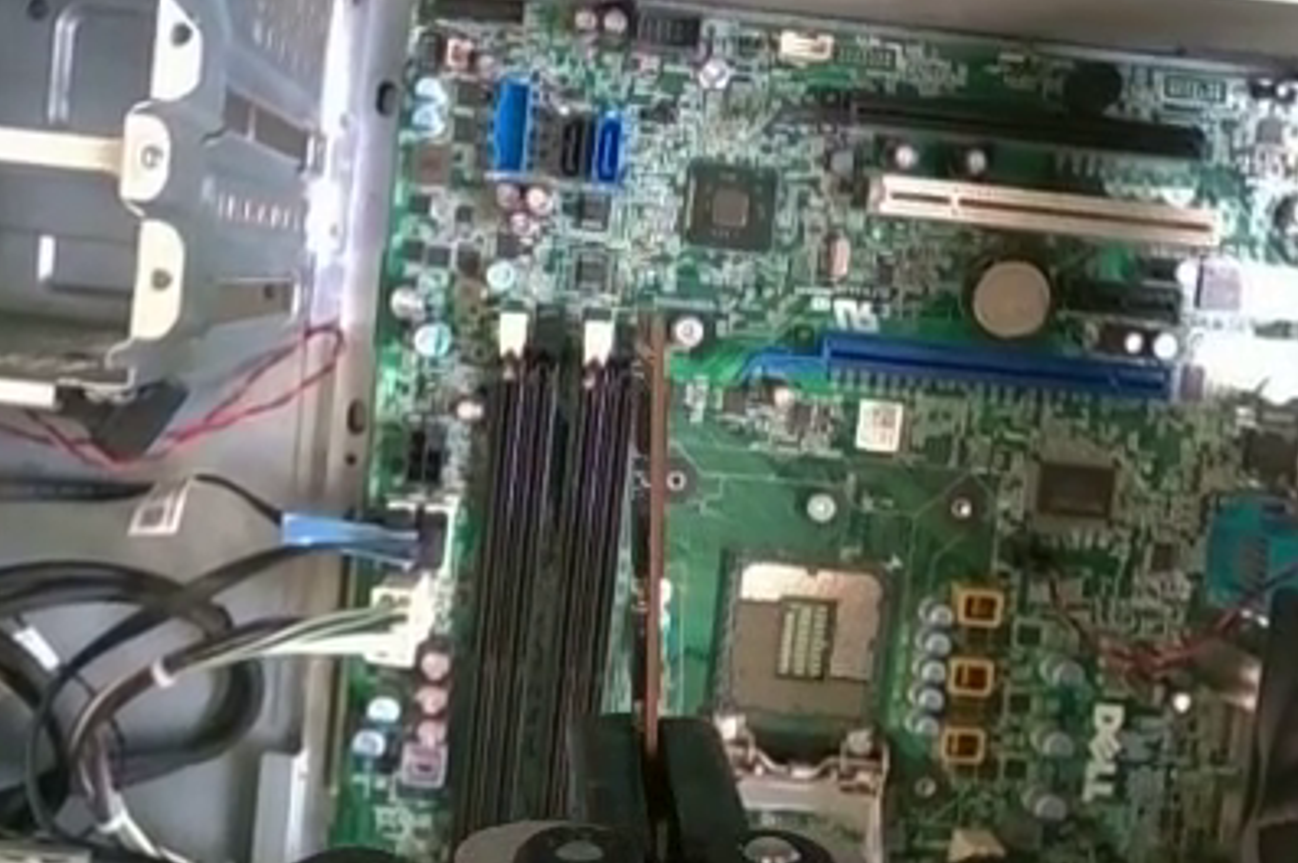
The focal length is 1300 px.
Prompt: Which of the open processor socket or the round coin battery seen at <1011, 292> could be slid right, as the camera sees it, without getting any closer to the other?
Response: The round coin battery.

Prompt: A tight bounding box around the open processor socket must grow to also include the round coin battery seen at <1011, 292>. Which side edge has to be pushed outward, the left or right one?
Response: Right.

